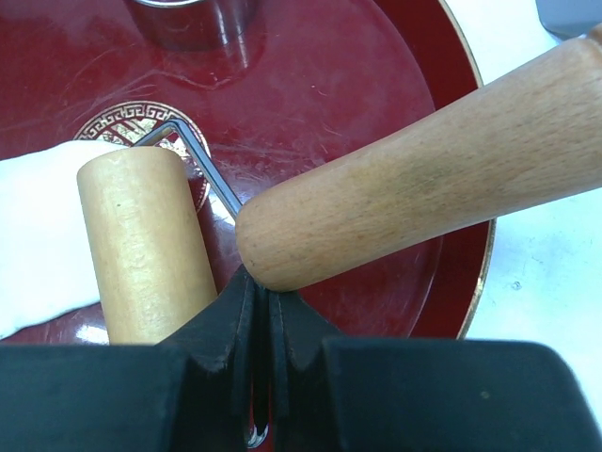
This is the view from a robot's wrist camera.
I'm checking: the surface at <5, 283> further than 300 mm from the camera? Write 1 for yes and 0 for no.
0
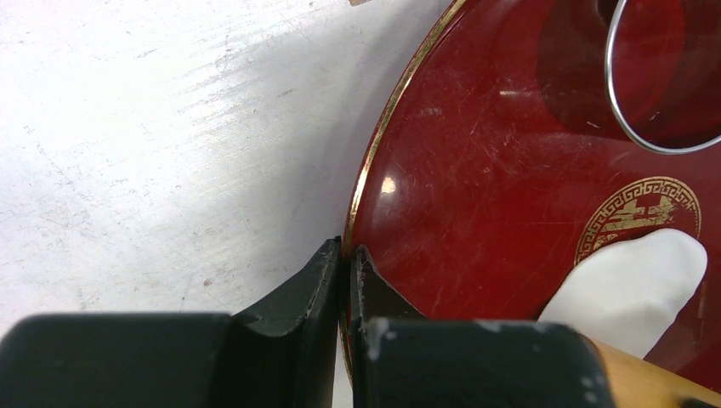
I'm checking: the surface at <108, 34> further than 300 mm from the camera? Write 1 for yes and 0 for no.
0
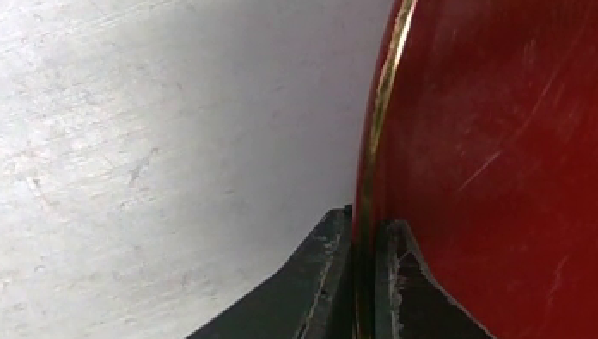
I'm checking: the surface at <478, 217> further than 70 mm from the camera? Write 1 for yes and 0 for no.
1
